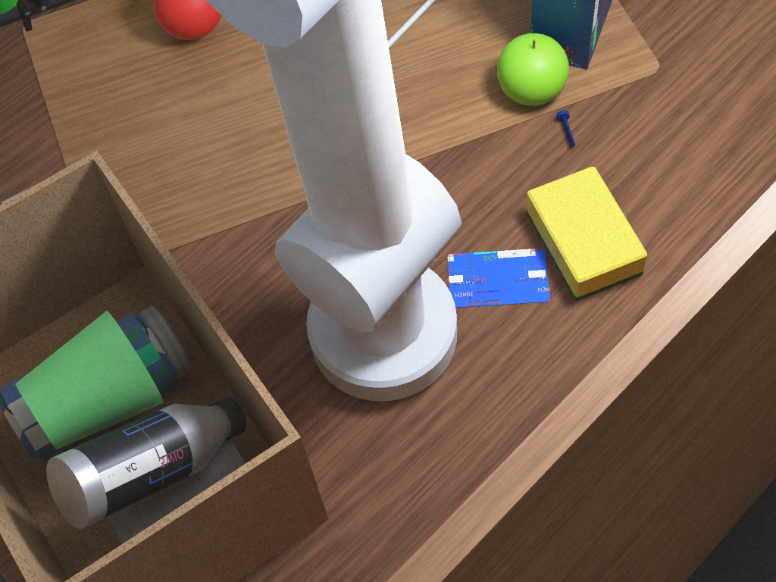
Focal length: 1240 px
Tell me which of the card seen at column 499, row 277 and the cup seen at column 89, row 384 sits nearer to the lens.
A. the card B. the cup
B
please estimate depth for point column 592, row 13
A. 173.5 cm B. 112.5 cm
B
Checking: how far is point column 136, row 106 from the bolt seen at column 563, row 119?
A. 41.3 cm B. 9.5 cm C. 19.8 cm D. 4.6 cm
A
